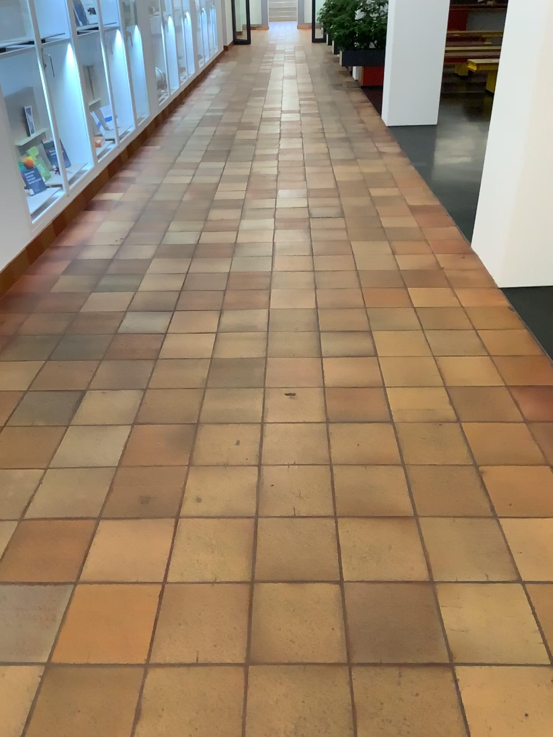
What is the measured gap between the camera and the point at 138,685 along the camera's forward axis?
1.48m

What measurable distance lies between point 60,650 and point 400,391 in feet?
5.12

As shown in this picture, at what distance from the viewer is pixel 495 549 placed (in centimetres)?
180

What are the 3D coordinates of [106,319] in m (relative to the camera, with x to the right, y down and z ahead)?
(-0.87, -0.21, 3.17)

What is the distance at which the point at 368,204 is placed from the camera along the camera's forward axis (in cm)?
464

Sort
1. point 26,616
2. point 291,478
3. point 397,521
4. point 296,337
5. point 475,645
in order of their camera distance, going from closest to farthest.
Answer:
point 475,645
point 26,616
point 397,521
point 291,478
point 296,337

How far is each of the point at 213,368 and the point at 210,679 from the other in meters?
1.44

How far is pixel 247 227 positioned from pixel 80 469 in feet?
8.29

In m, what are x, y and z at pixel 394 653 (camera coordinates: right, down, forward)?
(0.30, 0.73, 1.53)

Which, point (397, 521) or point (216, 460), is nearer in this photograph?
point (397, 521)

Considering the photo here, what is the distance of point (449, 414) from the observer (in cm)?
238

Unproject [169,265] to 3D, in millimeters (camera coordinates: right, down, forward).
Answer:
(-646, -587, 3758)

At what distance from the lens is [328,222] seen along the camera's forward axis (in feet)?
14.2

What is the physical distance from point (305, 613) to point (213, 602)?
10.0 inches

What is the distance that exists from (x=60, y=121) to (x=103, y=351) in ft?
7.28

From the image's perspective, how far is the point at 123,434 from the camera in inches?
92.0

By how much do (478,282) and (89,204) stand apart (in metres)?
3.04

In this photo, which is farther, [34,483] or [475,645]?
[34,483]

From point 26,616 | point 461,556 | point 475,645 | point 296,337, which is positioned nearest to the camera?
point 475,645

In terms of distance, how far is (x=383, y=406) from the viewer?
244 cm

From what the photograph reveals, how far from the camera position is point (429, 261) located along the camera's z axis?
12.1ft

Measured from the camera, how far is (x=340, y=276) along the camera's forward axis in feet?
11.6

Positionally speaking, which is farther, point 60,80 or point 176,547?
point 60,80
